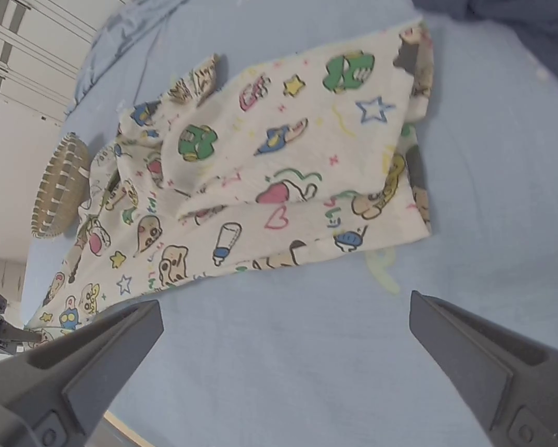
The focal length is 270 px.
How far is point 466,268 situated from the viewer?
148 millimetres

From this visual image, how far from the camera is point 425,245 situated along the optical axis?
0.164 metres

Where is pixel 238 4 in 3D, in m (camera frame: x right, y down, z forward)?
(-0.071, -0.370, 0.365)

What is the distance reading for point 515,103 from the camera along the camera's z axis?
138 millimetres

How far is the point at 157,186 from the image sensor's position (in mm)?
290

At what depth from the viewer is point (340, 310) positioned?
18.9 centimetres

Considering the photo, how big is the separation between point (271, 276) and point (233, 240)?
0.162 feet

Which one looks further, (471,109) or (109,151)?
(109,151)

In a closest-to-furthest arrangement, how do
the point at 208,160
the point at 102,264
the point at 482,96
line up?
the point at 482,96
the point at 208,160
the point at 102,264

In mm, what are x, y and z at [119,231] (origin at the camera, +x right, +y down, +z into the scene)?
(-215, 18, 335)

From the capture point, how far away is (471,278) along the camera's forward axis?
14.5 cm

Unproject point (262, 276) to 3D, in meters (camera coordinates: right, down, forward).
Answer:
(-0.014, 0.045, 0.232)

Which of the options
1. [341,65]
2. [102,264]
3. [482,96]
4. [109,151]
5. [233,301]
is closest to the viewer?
[482,96]

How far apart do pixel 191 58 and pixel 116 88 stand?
1.253 feet

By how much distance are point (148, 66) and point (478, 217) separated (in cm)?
67.3

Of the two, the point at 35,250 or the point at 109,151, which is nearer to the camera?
the point at 109,151

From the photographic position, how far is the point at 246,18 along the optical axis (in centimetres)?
34.0

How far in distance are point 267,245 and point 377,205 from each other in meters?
0.095

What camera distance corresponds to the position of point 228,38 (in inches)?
13.78

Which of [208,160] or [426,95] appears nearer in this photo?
[426,95]

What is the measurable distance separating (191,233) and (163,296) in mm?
91

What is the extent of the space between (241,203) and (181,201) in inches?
3.24

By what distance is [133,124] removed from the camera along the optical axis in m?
0.349
